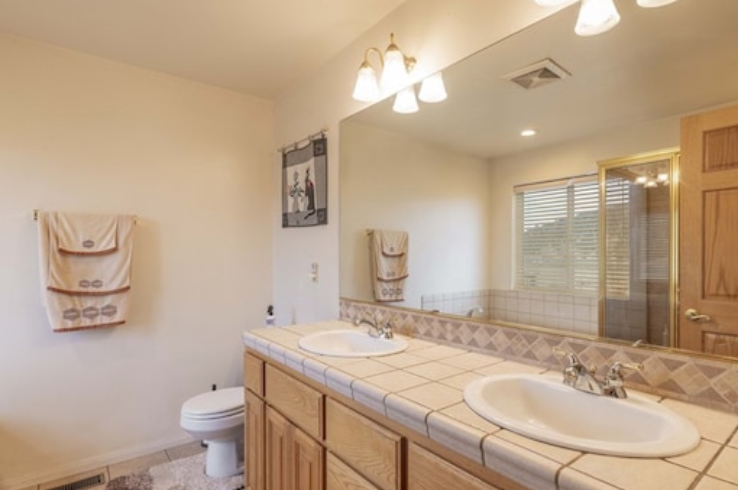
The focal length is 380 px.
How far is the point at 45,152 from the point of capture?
2.22m

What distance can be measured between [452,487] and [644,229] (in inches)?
33.9

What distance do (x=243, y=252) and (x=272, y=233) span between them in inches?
10.2

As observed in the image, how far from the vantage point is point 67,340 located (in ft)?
7.34

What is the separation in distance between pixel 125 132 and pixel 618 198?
2667mm

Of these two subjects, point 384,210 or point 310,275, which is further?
point 310,275

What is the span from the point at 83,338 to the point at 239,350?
36.1 inches

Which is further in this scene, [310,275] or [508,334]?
[310,275]

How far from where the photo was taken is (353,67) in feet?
6.95

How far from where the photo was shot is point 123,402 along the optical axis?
2380 mm

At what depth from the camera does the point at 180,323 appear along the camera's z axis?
2.58 metres

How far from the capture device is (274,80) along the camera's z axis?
8.63ft

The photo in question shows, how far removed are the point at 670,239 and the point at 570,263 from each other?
0.91ft

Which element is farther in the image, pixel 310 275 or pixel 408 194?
pixel 310 275

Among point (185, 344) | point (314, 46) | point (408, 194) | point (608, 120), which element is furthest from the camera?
point (185, 344)

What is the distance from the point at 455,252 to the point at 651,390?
2.78 feet

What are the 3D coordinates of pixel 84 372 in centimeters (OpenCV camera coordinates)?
(-165, 75, 228)

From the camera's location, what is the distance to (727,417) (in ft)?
2.61

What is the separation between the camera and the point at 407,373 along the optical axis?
3.87 ft

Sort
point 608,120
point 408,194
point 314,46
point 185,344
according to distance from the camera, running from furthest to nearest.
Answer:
point 185,344, point 314,46, point 408,194, point 608,120

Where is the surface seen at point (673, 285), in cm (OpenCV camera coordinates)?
(82, 11, 96)

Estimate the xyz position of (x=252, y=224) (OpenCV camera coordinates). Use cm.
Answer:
(-86, -14, 288)

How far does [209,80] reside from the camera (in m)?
2.64
